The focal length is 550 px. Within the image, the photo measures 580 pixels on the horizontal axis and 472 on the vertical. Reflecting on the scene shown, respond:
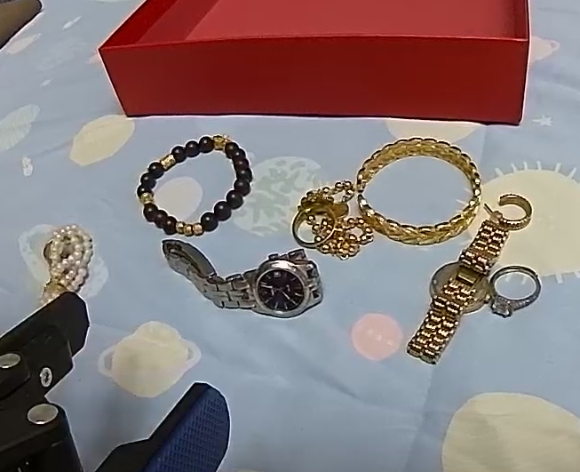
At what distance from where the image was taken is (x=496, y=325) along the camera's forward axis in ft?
0.618

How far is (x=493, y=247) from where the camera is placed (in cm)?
21.0

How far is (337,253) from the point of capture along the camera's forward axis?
0.228m

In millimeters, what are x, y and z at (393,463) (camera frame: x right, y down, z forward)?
(31, 75, 166)

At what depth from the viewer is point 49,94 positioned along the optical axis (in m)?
0.383

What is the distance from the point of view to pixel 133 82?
0.309 metres

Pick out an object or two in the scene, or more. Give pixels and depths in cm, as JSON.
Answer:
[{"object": "gold watch", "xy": [457, 290], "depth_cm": 20.1}, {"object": "silver watch", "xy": [251, 283], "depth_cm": 21.5}]

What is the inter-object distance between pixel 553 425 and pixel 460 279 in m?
0.068

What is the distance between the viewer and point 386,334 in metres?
0.199

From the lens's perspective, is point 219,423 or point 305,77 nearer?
point 219,423

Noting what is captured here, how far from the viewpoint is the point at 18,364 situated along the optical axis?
0.119m

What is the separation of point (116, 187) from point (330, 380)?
0.546ft

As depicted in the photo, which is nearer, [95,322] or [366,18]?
[95,322]

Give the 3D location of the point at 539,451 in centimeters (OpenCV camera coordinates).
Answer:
(7.7, 7.2, 15.5)

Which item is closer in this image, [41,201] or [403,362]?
[403,362]

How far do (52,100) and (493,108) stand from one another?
30.9 centimetres

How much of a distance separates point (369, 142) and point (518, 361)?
136mm

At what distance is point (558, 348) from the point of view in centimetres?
17.7
